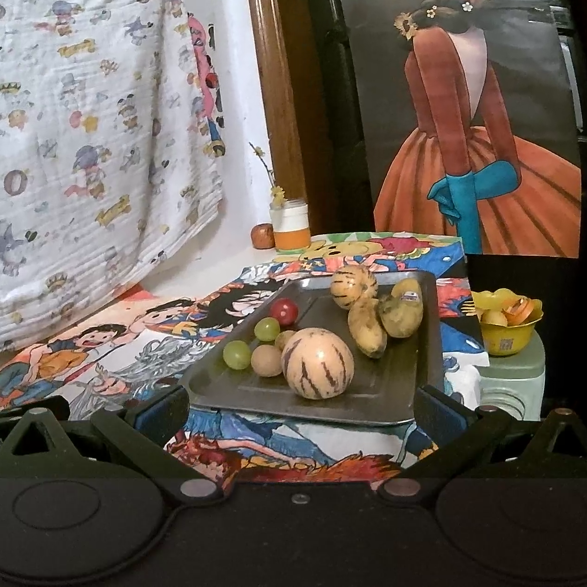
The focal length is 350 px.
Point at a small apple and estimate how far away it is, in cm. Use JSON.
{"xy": [262, 234], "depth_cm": 75.8}
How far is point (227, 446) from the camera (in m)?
0.205
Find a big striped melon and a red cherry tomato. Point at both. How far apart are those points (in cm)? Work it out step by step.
Big striped melon: at (316, 360), depth: about 22.2 cm
Red cherry tomato: at (285, 312), depth: about 36.2 cm
Offset across the image: about 3.8 cm
Depth offset = 36.2 - 22.2 = 14.0 cm
Distance = sqrt(offset across the image^2 + depth offset^2) = sqrt(3.8^2 + 14.0^2) = 14.5 cm
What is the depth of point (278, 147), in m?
0.740
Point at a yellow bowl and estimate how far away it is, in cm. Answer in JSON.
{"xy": [502, 341], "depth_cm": 63.1}
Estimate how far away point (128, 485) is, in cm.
5.1
